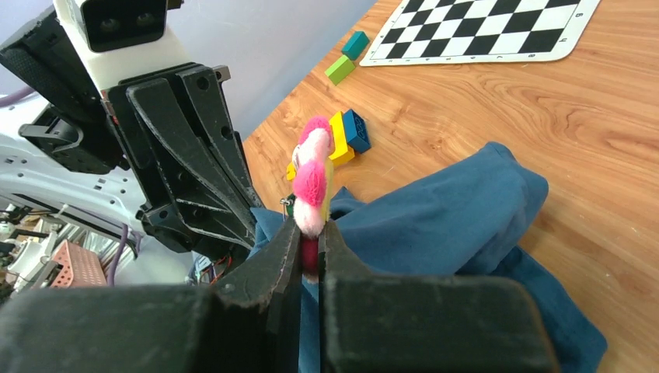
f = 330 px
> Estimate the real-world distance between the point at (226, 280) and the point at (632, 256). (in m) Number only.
0.295
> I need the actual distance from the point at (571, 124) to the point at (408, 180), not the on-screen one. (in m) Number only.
0.170
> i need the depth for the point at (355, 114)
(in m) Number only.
0.498
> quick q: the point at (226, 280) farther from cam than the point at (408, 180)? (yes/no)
no
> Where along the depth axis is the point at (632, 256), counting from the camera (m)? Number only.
0.240
